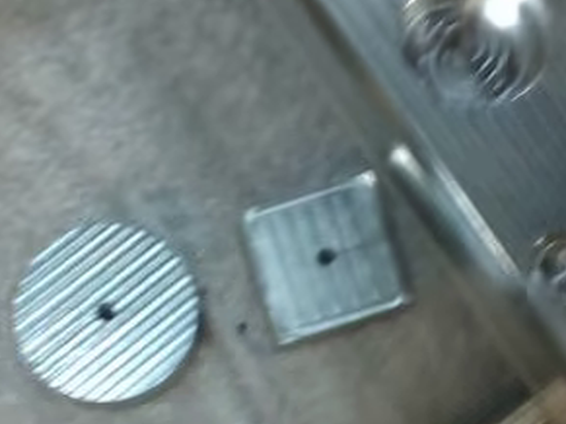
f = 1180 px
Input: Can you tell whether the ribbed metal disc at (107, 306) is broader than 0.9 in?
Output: Yes
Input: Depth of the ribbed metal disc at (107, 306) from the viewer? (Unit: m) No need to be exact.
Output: Looks like 0.33 m.
